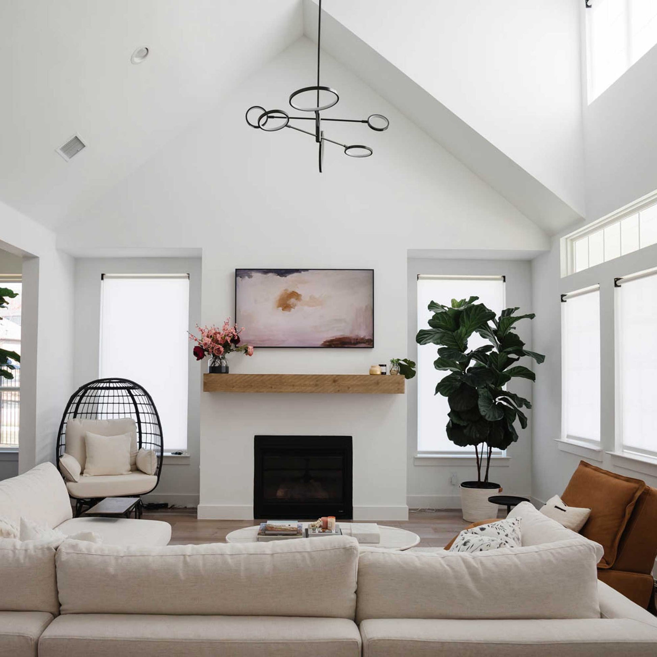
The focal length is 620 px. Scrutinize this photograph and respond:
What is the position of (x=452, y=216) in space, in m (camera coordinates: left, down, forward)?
(-1.16, -1.05, 5.83)

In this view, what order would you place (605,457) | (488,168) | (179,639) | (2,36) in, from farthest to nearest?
1. (488,168)
2. (605,457)
3. (2,36)
4. (179,639)

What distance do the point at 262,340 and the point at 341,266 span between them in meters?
1.02

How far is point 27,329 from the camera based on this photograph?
5.45 metres

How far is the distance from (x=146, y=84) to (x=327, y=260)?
2.13 m

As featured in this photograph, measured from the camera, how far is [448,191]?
5840mm

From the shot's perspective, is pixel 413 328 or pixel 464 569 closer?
pixel 464 569

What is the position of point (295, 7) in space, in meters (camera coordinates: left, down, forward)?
(0.28, -2.75, 5.32)

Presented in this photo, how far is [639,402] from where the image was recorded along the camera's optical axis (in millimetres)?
4180

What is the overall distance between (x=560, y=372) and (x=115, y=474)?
13.2ft

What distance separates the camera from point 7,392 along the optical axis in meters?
6.70

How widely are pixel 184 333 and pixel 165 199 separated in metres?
1.38

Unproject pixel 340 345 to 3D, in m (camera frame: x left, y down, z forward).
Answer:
(-0.11, 0.16, 5.77)

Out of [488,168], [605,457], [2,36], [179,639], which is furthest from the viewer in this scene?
[488,168]

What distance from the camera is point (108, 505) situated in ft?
13.6

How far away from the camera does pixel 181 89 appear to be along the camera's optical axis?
16.8ft

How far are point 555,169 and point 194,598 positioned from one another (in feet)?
14.9

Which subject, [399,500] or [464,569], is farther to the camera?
[399,500]

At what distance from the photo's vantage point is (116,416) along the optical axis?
6.26 metres

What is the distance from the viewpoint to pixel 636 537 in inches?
124

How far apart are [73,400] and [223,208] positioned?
231 centimetres

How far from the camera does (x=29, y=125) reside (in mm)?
4176

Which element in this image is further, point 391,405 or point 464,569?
point 391,405
